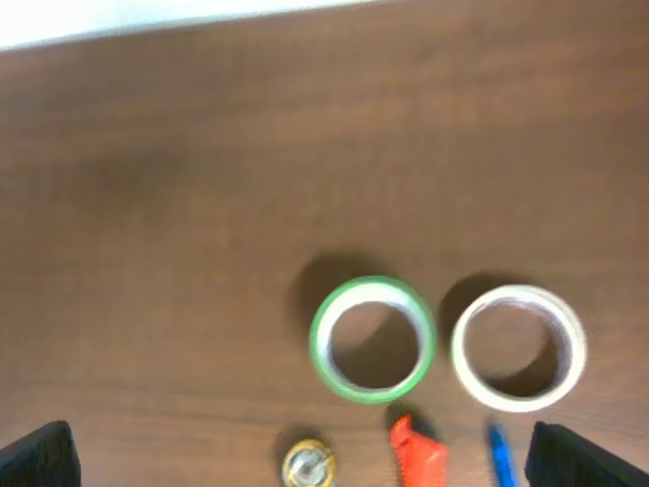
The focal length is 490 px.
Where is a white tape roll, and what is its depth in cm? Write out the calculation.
Location: (532, 298)
Edges: (451, 348), (586, 348)
Size in the image = 586 - 451 = 135 px
Physical size ≈ 9.6 cm
Depth = focal length × physical size / size in the image = 490 × 9.6 / 135 = 34.8 cm
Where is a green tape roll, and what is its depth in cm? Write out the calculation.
Location: (376, 289)
Edges: (328, 384), (417, 295)
Size in the image = √((417 - 328)² + (384 - 295)²) = 126 px
Physical size ≈ 9.1 cm
Depth = focal length × physical size / size in the image = 490 × 9.1 / 126 = 35.4 cm
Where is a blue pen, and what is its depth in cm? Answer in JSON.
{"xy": [502, 466], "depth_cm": 35.6}
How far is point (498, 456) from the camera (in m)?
0.36
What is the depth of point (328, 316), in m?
0.37
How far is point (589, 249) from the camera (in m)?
0.39
